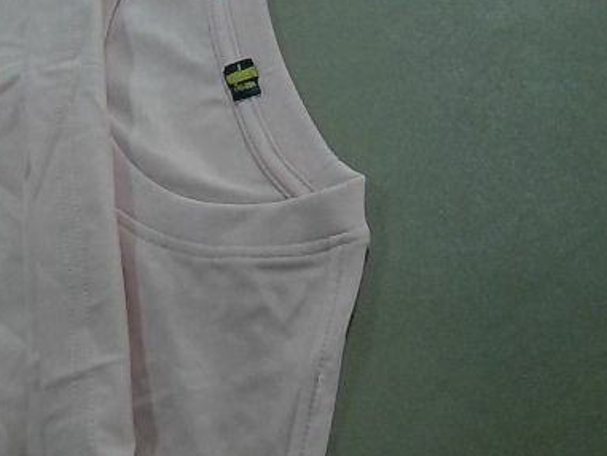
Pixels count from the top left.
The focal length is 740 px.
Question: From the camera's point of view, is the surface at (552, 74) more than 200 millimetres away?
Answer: yep

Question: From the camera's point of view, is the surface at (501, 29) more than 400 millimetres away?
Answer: nope

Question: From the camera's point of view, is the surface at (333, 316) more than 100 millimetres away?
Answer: yep

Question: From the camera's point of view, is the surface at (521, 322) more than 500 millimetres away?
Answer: nope

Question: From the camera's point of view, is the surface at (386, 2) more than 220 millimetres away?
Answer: yep

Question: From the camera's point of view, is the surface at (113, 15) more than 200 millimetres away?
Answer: yep

